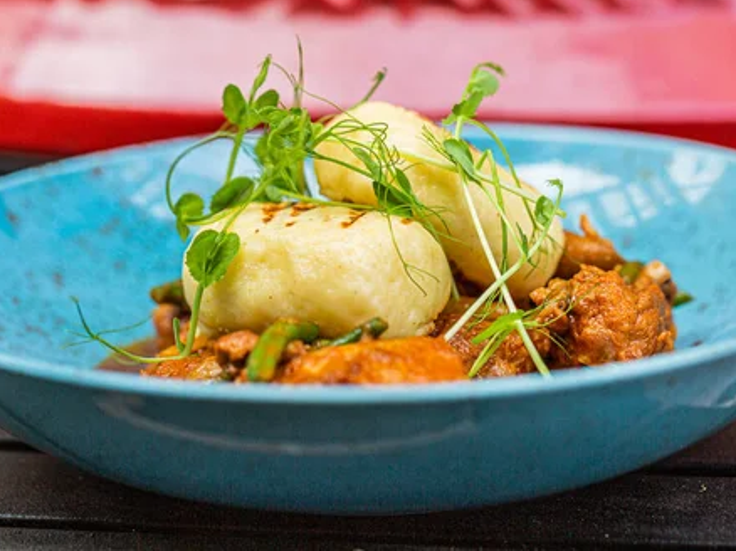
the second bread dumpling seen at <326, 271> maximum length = 6.9 cm
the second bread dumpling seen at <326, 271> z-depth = 49.1 cm
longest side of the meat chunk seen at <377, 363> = 4.3 cm
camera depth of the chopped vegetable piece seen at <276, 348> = 46.5 cm
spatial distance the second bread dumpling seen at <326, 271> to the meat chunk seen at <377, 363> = 5.4 cm
